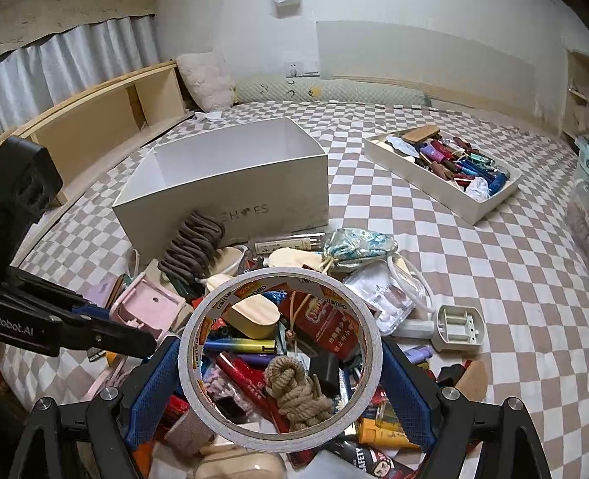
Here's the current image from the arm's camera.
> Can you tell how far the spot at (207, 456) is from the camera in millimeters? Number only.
138
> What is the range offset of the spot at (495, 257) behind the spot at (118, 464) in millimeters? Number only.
274
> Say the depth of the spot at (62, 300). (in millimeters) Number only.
126
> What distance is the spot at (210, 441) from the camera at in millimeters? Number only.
151
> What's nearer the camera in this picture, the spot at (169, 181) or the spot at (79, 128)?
spot at (169, 181)
